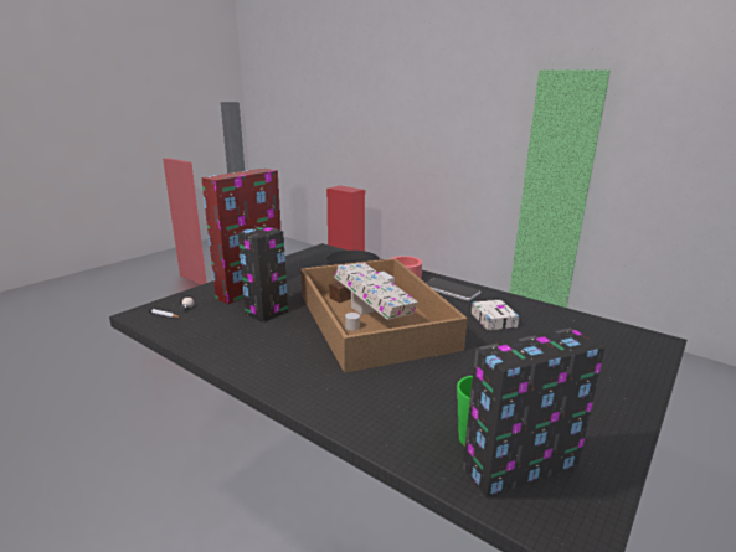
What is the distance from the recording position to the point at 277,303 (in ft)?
3.69

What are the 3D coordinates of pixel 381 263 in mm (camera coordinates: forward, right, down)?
(1287, 36, -33)

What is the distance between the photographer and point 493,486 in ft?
2.08

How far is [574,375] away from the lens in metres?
0.62

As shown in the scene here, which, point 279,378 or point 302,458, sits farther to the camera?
point 302,458

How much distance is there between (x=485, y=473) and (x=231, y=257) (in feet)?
2.58

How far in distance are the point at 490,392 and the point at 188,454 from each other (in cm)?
173.0

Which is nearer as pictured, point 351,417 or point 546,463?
point 546,463

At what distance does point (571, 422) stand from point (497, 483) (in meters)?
0.13

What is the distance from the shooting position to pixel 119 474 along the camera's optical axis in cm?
186.5

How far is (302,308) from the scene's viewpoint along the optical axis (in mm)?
1182

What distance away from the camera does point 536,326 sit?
1.10 metres

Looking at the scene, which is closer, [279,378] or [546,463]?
[546,463]

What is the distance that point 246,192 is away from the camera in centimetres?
116.0

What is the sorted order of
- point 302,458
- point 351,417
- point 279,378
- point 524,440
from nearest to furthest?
1. point 524,440
2. point 351,417
3. point 279,378
4. point 302,458

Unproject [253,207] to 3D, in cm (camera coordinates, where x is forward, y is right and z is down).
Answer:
(118.8, -27.9, -16.7)

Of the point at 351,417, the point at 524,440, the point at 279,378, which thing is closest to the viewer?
the point at 524,440

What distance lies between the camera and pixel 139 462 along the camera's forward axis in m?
1.93

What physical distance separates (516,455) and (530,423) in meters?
0.05

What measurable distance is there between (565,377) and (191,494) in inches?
63.69

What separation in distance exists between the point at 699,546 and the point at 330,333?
5.035 ft

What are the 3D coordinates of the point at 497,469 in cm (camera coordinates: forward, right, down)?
(62.5, 16.9, 25.3)

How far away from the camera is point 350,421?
78.6cm
